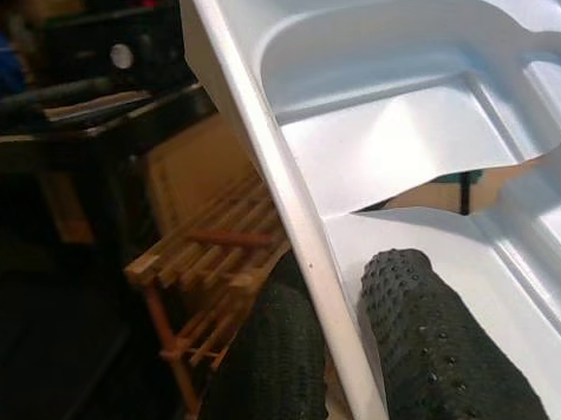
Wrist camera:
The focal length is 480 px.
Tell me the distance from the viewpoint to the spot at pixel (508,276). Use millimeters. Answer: 142 millimeters
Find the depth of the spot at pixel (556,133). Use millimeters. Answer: 148 millimeters
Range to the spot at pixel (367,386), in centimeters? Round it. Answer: 7 centimeters
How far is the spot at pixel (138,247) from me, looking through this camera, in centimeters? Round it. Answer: 86 centimeters
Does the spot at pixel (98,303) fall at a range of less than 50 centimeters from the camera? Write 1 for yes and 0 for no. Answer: 0
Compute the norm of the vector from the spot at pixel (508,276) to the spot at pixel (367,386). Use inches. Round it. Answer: 4 inches
